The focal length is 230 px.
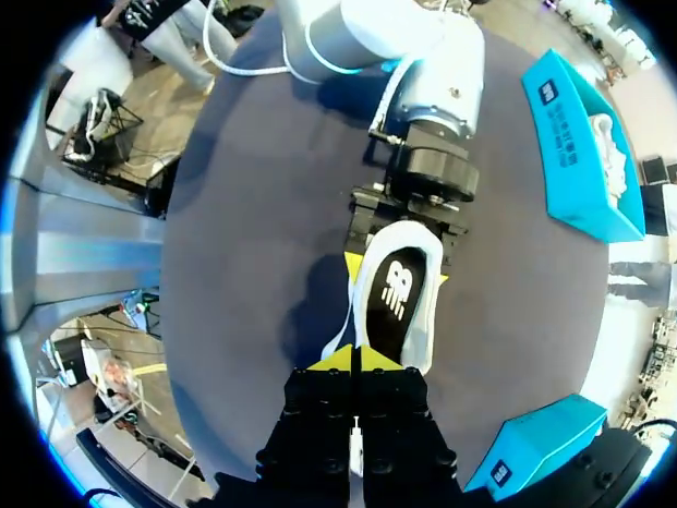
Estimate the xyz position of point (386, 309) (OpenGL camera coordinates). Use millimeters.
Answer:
(52, -61, -243)

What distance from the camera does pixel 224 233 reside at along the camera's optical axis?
292 mm

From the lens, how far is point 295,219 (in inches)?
11.40

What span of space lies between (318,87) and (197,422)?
2.051 feet

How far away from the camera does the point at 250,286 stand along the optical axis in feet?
0.946

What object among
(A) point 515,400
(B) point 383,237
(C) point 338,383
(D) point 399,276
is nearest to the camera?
(C) point 338,383

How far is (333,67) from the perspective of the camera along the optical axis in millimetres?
200

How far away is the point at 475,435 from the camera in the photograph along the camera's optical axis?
0.269 m

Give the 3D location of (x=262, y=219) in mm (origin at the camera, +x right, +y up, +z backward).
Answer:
(-102, 46, -291)

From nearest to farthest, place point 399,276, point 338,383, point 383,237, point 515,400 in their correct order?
point 338,383, point 383,237, point 399,276, point 515,400

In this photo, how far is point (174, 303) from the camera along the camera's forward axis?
11.45 inches

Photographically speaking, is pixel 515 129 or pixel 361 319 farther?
pixel 515 129

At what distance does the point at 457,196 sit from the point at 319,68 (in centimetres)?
21.7

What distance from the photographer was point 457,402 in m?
0.274

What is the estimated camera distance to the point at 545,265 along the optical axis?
0.907 feet

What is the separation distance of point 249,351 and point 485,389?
0.380 meters

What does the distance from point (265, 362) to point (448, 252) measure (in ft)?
0.919

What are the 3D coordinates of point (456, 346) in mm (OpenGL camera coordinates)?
(167, -132, -278)

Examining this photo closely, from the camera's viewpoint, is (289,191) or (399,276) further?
(289,191)

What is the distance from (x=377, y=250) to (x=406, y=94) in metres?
0.172

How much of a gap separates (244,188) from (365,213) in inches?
6.96

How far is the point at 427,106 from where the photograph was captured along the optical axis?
7.09 inches
